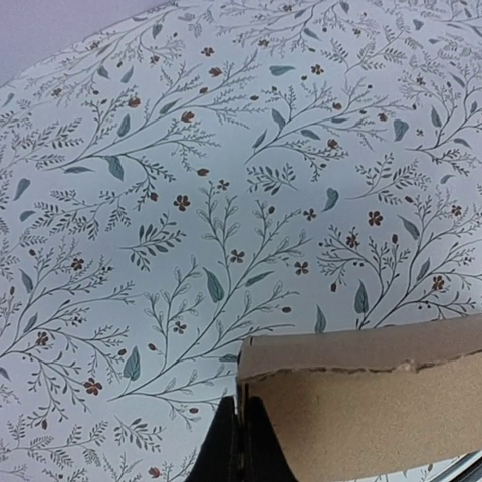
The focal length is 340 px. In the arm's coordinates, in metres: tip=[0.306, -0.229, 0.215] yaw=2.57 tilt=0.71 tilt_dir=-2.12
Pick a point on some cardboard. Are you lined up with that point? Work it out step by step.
Cardboard: at (385, 401)
Where the gripper would land if lowered vertically: (245, 356)
Error right in the picture ≈ 0.058 m
Error up in the picture ≈ -0.007 m
Picture right, in the arm's axes = (cos(yaw), sin(yaw)) = (cos(2.57), sin(2.57)) = (-0.841, 0.541)
Picture up, in the arm's axes = (-sin(yaw), cos(yaw)) = (-0.541, -0.841)
Move = error right × picture right + error up × picture up = 0.058 × (-0.841, 0.541) + (-0.007) × (-0.541, -0.841) = (-0.045, 0.037) m
Goal = tip + move = (0.306, -0.229) + (-0.045, 0.037) = (0.261, -0.192) m
Distance to move = √((-0.045)² + 0.037²) = 0.058 m
Lined up (within 0.02 m)? 0.058 ≥ 0.02, so no
